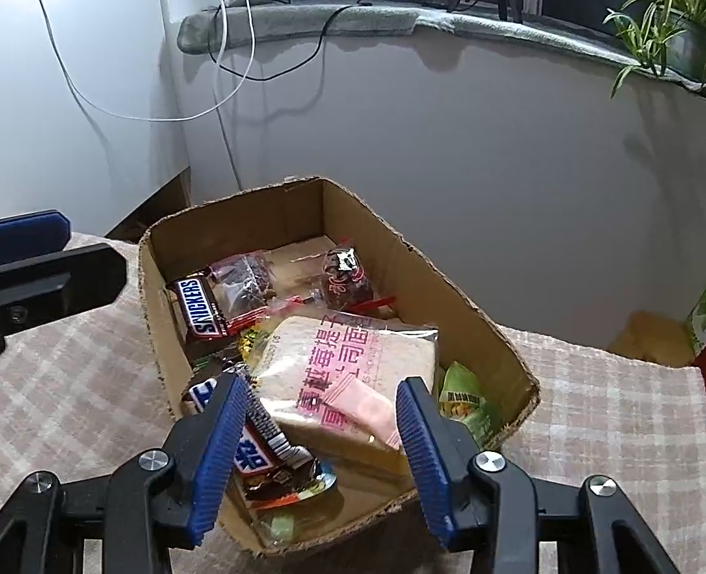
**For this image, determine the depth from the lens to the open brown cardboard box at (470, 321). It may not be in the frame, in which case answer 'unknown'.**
It's roughly 230 millimetres from the lens.

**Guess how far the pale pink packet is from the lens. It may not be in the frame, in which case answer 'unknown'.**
It's about 196 millimetres away.

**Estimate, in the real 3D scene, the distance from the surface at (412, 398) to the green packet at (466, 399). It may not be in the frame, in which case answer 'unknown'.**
Estimated: 125 millimetres.

